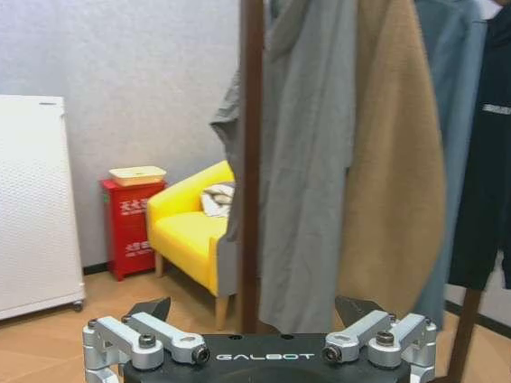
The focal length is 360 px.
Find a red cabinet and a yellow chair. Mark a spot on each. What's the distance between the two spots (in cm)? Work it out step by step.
Red cabinet: at (133, 225), depth ~ 213.5 cm
Yellow chair: at (187, 231), depth ~ 185.9 cm
Difference in the image plane ~ 36.4 cm
Depth difference = 213.5 - 185.9 = 27.6 cm
Total distance = sqrt(difference in the image plane**2 + depth difference**2) = sqrt(36.4**2 + 27.6**2) = 45.7 cm
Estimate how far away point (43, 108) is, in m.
1.533
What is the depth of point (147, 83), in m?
2.159
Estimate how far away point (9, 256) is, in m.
1.603
